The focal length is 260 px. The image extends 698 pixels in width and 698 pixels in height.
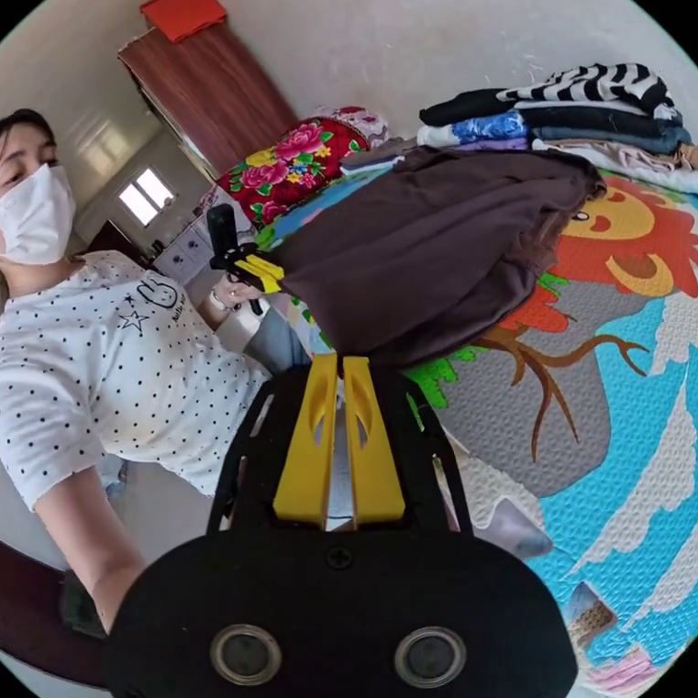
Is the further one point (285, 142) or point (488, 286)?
point (285, 142)

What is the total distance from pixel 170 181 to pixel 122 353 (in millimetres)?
5995

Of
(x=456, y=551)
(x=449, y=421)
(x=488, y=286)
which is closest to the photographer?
(x=456, y=551)

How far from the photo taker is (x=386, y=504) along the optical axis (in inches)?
2.35

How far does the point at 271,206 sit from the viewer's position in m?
1.190

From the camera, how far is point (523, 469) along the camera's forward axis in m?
0.164

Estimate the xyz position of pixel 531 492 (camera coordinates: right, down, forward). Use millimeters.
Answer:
(142, 107, 151)

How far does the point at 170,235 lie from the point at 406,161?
5.706m

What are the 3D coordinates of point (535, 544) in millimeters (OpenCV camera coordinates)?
(150, 151, 136)

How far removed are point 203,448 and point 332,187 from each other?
1.253m

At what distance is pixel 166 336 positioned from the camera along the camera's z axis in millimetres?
452

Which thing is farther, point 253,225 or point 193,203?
point 193,203

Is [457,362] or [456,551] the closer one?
[456,551]

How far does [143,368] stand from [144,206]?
19.989 feet

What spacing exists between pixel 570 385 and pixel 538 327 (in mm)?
73

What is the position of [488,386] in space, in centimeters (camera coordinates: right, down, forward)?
(13.2, 3.4, 22.3)

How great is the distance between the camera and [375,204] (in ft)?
2.186

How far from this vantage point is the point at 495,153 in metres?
0.543

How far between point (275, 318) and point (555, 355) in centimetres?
89.9

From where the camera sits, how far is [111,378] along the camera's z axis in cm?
33.0

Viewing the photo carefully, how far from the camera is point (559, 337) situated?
0.210 m

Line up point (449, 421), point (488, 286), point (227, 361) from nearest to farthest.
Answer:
point (449, 421)
point (488, 286)
point (227, 361)

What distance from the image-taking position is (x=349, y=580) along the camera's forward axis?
3.8 cm
